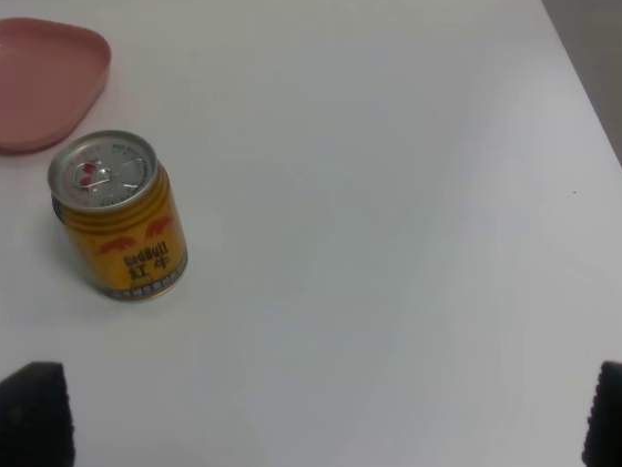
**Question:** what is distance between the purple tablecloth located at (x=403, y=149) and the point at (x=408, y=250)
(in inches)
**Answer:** I can't answer that: there isn't a purple tablecloth in the photo.

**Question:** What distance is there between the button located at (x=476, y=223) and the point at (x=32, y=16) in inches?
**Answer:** I don't see the button anywhere in the frame.

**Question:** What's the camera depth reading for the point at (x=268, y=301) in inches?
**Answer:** ~16.9 inches

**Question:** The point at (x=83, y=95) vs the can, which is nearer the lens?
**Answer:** The can

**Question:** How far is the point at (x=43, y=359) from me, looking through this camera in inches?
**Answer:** ~15.9 inches

